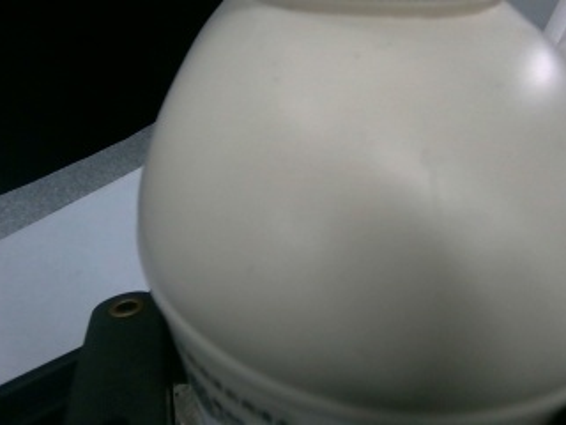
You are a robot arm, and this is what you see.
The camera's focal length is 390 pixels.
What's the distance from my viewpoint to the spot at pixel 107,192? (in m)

Around 0.425 metres.

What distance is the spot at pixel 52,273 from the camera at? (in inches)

Around 13.8 inches.

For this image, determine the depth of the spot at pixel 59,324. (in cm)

Around 31.8 centimetres.

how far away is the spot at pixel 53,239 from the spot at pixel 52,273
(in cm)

Around 4.2 centimetres.

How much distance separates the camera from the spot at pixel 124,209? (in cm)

Around 40.8 centimetres.

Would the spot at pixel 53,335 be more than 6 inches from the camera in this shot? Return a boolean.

True

